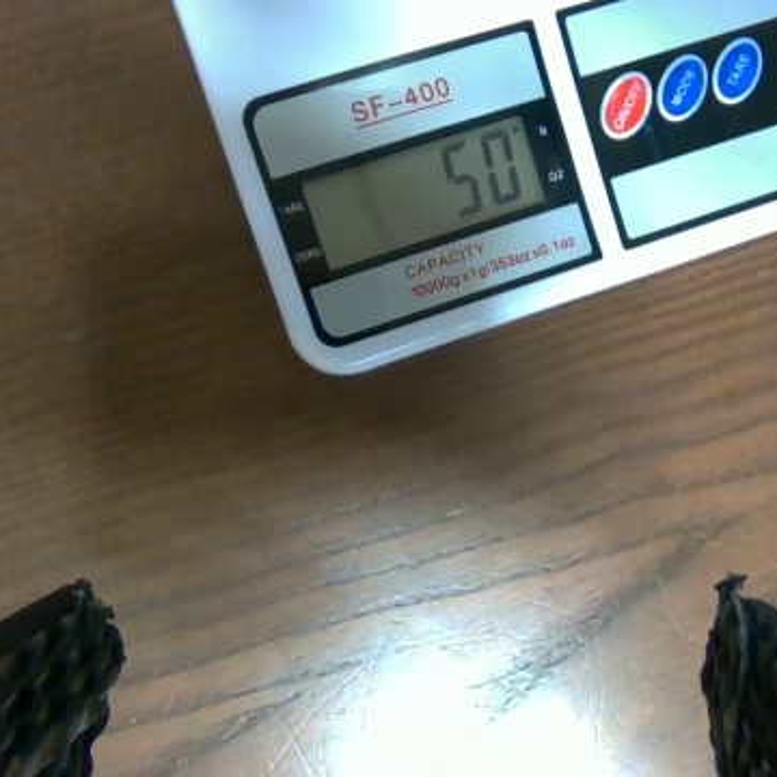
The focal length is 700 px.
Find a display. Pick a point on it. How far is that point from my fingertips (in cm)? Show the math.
Where the fingertips would meet: pixel (410, 637), depth ≈ 9.5 cm
Display: pixel (462, 180), depth ≈ 15.4 cm
Ahead = object depth - fingertip depth = 15.4 - 9.5 = 5.9 cm
Right of the fingertips ≈ 1.1 cm
Down from the fingertips ≈ -8.0 cm
Straight-line distance = √(ahead² + right² + down²) = √(5.9² + 1.1² + (-8.0)²) = 10.0 cm
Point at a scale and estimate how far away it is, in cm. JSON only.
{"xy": [495, 154], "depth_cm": 15.4}
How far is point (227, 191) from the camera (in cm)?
16.6
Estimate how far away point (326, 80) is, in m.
0.15
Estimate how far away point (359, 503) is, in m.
0.17
